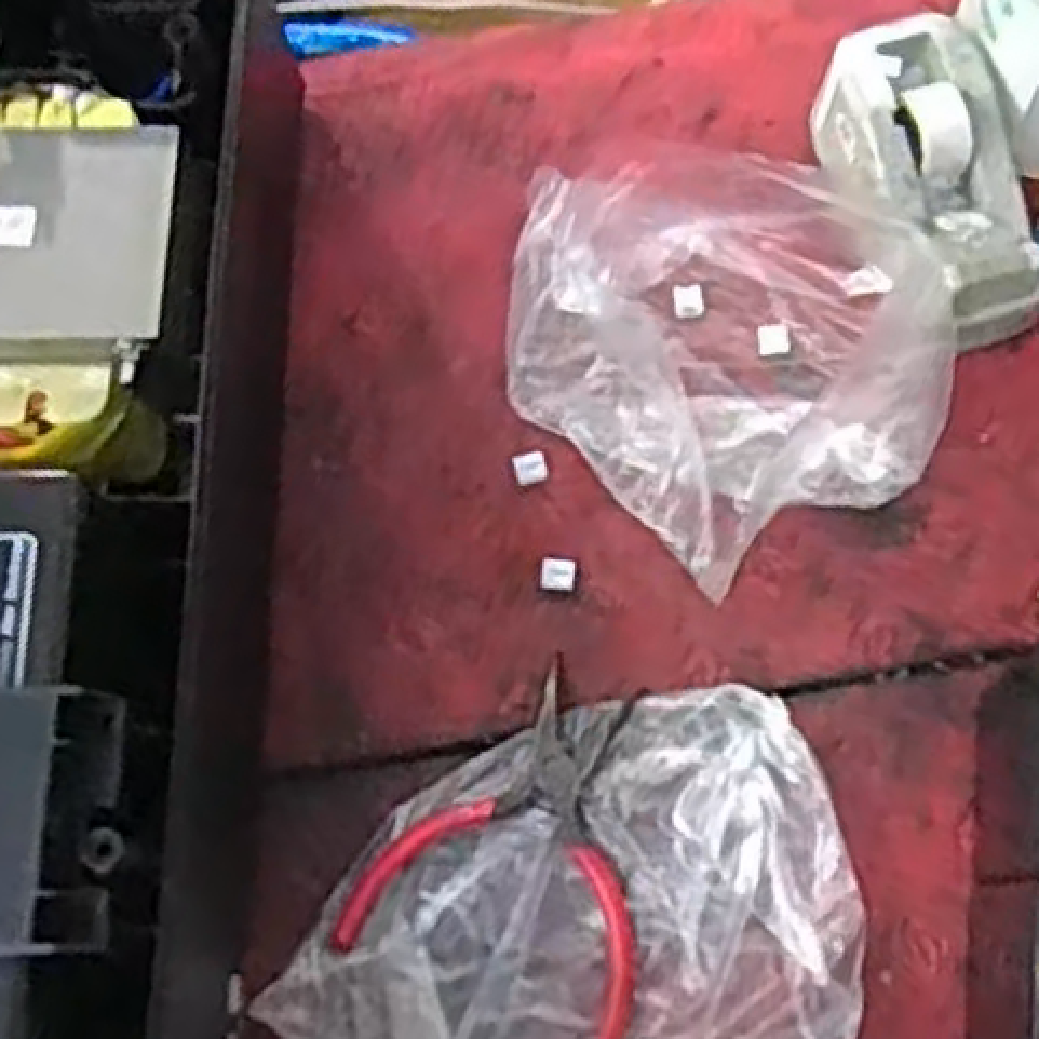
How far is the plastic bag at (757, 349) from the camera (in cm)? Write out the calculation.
Opposite edges: (717, 153), (717, 603)
Actual span ≈ 15.9 cm
Span in pixels = 603 - 153 = 450 px
Focal length ≈ 1430 px
Depth = focal length * actual span / span in pixels = 1430 * 15.9 / 450 = 50.5 cm
